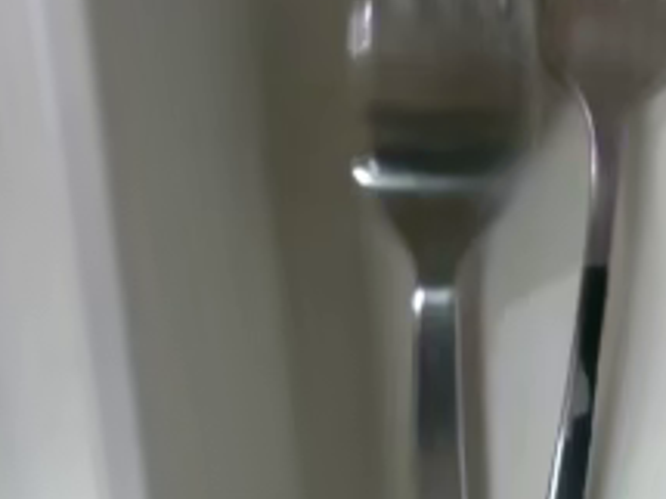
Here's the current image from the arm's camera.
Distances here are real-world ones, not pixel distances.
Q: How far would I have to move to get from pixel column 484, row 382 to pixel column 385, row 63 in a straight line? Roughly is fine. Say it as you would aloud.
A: six centimetres
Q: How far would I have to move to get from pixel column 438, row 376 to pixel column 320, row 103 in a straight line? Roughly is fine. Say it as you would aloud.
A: five centimetres
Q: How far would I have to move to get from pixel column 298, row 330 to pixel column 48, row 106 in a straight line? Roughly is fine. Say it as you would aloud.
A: five centimetres
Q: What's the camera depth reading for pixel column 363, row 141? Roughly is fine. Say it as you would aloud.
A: seventeen centimetres
